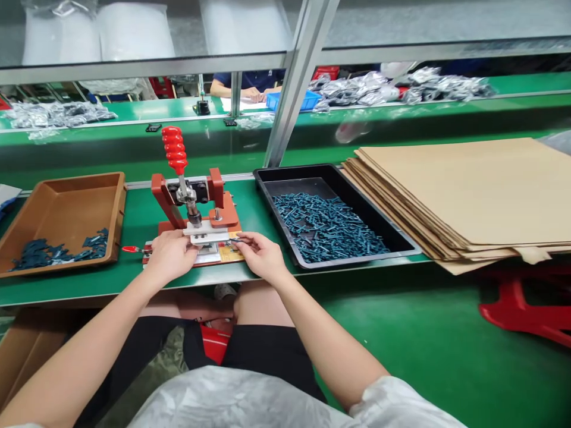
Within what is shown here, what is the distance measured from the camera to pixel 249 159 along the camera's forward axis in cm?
116.3

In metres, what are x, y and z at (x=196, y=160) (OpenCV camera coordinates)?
(-0.693, -0.583, 1.378)

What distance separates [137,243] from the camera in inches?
15.01

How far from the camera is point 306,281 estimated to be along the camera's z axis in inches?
75.01

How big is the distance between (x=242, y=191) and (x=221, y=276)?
1.050 feet

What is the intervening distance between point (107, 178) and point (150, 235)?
0.298 metres

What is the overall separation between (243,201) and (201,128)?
0.899 m

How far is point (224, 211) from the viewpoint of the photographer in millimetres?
327

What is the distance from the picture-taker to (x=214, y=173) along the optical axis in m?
0.280

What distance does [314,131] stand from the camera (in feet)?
5.113

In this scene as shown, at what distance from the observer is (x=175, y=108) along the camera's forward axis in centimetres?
293.4

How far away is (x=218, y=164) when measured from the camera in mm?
1306

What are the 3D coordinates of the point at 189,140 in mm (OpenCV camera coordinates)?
(-667, -710, 1201)

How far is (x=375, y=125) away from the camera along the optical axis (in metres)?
1.539

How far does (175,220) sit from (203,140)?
115.4 cm

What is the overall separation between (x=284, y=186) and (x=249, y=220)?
0.183m

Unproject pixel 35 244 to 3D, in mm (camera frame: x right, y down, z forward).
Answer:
(-577, 100, 272)
